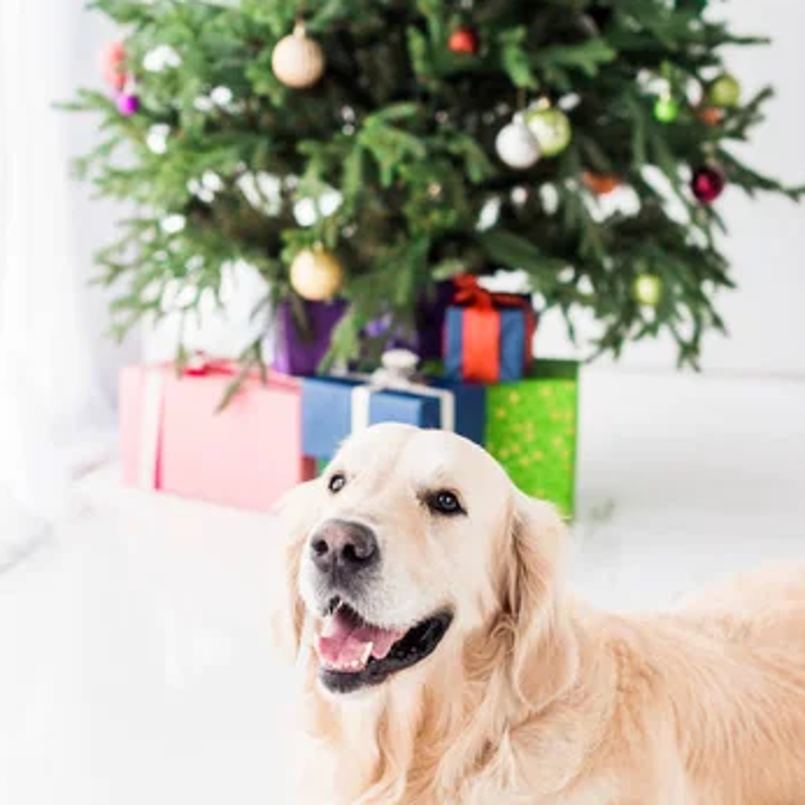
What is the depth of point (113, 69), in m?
4.01
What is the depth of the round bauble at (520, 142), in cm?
365.6
